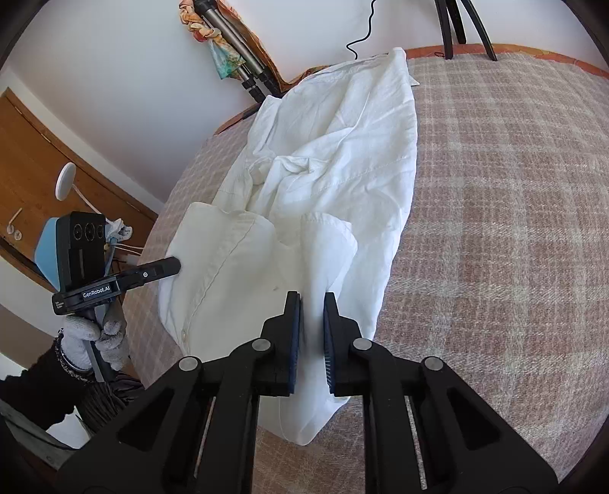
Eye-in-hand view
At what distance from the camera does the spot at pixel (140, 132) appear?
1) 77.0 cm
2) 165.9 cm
1)
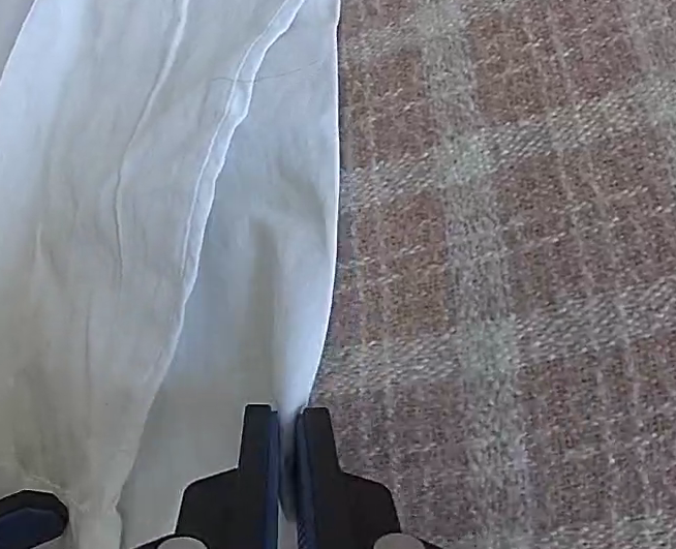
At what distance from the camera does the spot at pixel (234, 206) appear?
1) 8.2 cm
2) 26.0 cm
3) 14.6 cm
3)
